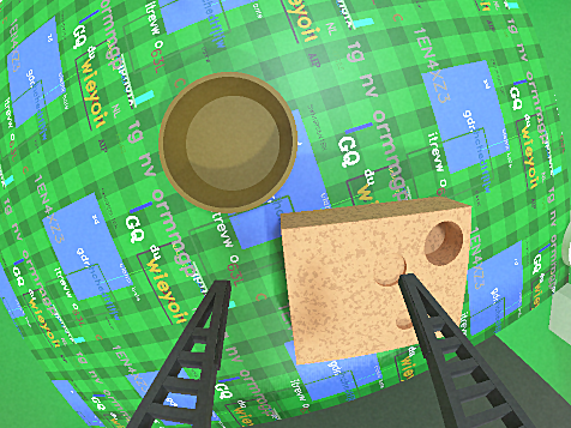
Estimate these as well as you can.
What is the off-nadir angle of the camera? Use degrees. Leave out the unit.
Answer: 12
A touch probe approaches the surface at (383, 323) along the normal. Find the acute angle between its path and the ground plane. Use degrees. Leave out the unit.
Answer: 90
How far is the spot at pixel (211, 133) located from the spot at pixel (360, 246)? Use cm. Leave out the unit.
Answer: 17.4
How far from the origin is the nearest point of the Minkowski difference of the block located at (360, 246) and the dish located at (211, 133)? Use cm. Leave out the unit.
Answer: 2.3
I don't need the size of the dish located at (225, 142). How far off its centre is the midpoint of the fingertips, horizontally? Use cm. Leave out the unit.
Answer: 7.7
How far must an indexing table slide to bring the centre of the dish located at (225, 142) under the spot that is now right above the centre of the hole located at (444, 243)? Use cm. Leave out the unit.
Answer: 21.6
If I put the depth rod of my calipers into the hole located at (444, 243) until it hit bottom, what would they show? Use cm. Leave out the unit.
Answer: 3.4
